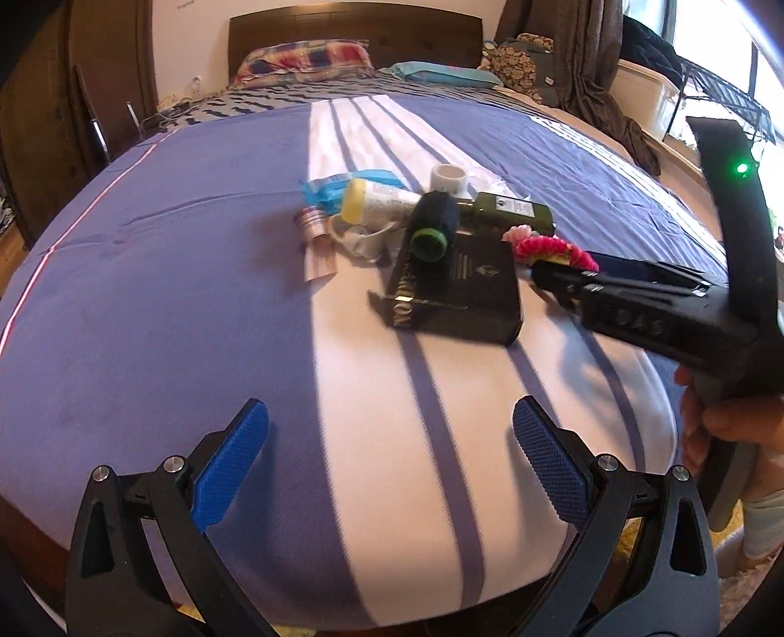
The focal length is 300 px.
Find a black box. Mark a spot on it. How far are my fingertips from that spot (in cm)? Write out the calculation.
Where the fingertips would meet: at (392, 394), depth ≈ 13.1 cm
Black box: at (466, 295), depth ≈ 14.7 cm
Forward = object depth - fingertip depth = 14.7 - 13.1 = 1.6 cm
Right of the fingertips ≈ 3.7 cm
Down from the fingertips ≈ -4.5 cm
Straight-line distance = sqrt(forward^2 + right^2 + down^2) = sqrt(1.6^2 + 3.7^2 + (-4.5)^2) = 6.0 cm
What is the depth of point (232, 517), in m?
0.089
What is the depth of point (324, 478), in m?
0.105
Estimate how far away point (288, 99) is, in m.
0.734
